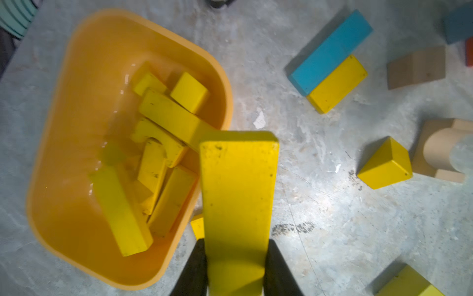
Exchanging the yellow block near (239, 155) with the blue block near (334, 50), does the yellow block near (239, 155) travel toward the image's left or right side?
=> right
Which would a lidar pulse from the camera bounce back from sooner: the blue block near (334, 50) or the yellow block near (239, 155)?
=> the yellow block
Measuring in pixels up from the bottom edge of the photo, is the yellow block near (239, 155) at a lesser height than the blue block near (334, 50)?
=> yes
If x increases rightward in the image, is the image x of the blue block near (334, 50) minus the image x of the yellow block near (239, 155) positive or negative?
=> positive
If the items were listed from top to bottom as they appear in the image, would the yellow block near (239, 155) come before the blue block near (334, 50)?
=> no
If a point cloud filter discards everything nearer than a cutoff distance, which of the blue block near (334, 50) or the yellow block near (239, 155) could survive while the other is cut?
=> the blue block
